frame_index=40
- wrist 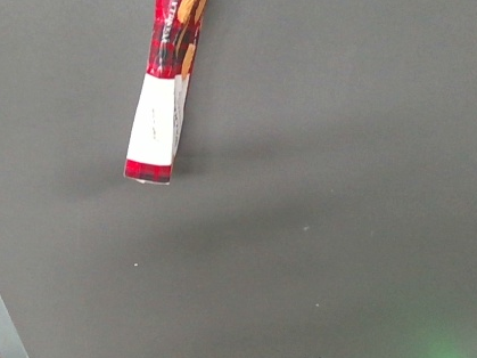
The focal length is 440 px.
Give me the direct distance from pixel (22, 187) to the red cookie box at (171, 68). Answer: 24.4 cm
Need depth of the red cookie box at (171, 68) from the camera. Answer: 36.1 cm
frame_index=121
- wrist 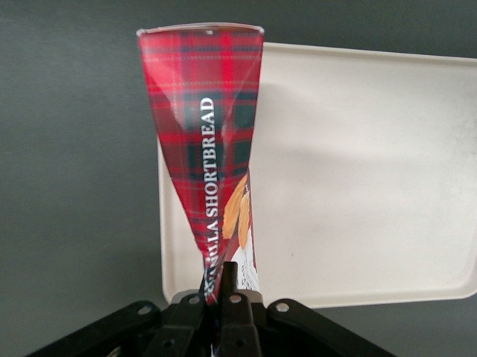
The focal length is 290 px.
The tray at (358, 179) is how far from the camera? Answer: 29.8 cm
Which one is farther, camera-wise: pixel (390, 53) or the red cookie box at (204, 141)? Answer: pixel (390, 53)
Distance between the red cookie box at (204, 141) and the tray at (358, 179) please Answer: 24.3 cm
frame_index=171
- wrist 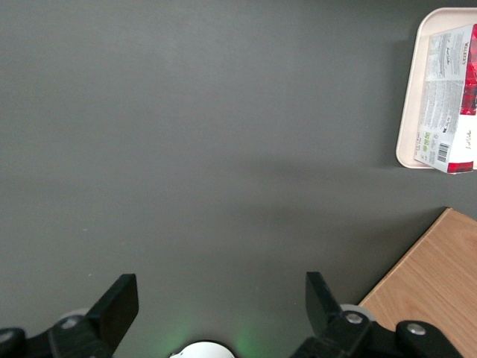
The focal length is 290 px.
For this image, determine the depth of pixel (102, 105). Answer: 52.4 cm
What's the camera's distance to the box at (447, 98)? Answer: 44.4 cm
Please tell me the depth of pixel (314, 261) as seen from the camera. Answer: 61.9 cm
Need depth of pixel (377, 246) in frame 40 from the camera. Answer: 55.5 cm
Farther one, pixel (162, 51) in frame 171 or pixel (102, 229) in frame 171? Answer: pixel (102, 229) in frame 171
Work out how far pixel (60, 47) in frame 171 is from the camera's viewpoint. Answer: 49.4 cm
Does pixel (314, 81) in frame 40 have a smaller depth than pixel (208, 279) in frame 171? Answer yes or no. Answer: yes
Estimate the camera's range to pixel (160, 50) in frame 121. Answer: 9.0 cm
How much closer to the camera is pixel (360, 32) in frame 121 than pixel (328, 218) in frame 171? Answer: 32.5 cm
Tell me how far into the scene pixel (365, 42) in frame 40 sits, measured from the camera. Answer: 47.7 cm
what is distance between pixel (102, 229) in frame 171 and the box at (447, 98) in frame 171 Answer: 67.1 cm
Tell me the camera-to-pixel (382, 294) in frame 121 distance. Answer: 33.9 cm
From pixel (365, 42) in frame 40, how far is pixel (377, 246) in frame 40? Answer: 23.9 cm
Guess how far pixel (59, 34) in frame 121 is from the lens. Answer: 23.2 cm
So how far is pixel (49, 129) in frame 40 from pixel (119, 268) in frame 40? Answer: 18.3 cm
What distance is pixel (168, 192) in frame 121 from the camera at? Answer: 27.4 cm
